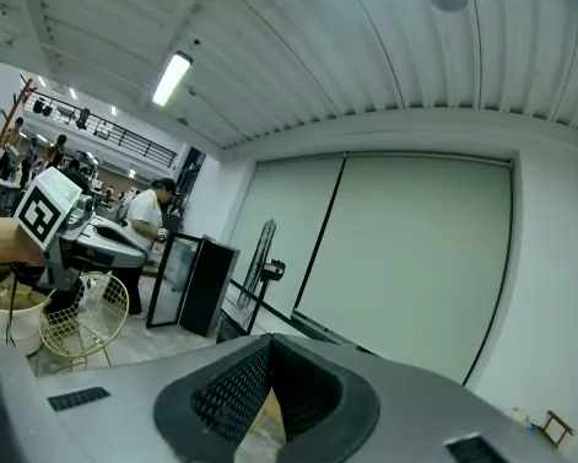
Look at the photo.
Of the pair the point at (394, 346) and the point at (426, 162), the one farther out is the point at (426, 162).
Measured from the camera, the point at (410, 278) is 1.38 m away.
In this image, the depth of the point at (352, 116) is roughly 1.86 m.
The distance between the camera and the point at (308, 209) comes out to 2.25 m.
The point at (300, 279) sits 2.02 m from the camera.
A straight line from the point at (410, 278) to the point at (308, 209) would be 1.33 m long.
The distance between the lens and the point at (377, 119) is 1.68 m.
